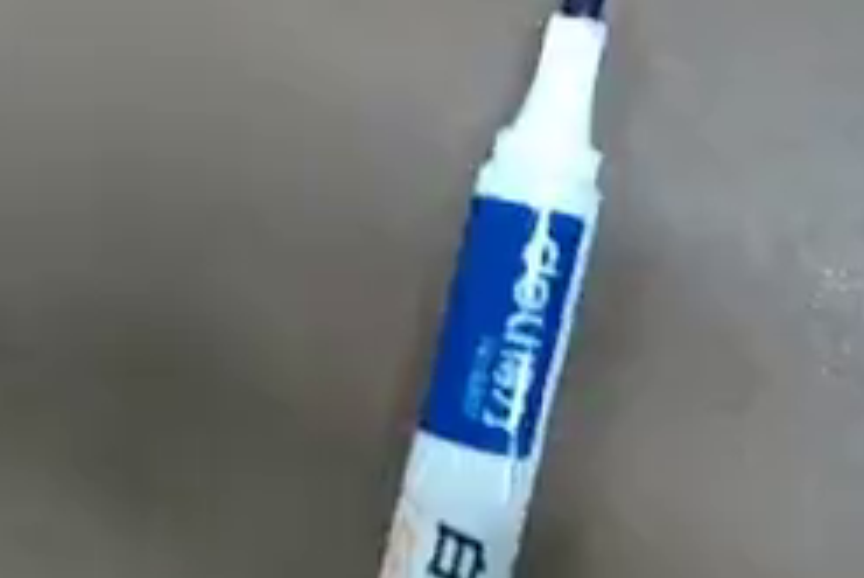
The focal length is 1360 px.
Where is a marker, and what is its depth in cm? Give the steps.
Pixel: (512, 296)
Edges: (401, 496), (523, 526)
Apparent size = √((523 − 401)² + (526 − 496)²) = 126 px
True size ≈ 1.4 cm
Distance = focal length × true size / apparent size = 1360 × 1.4 / 126 = 15.1 cm
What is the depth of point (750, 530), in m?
0.163
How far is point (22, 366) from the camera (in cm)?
17.0
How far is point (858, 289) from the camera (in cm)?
16.3
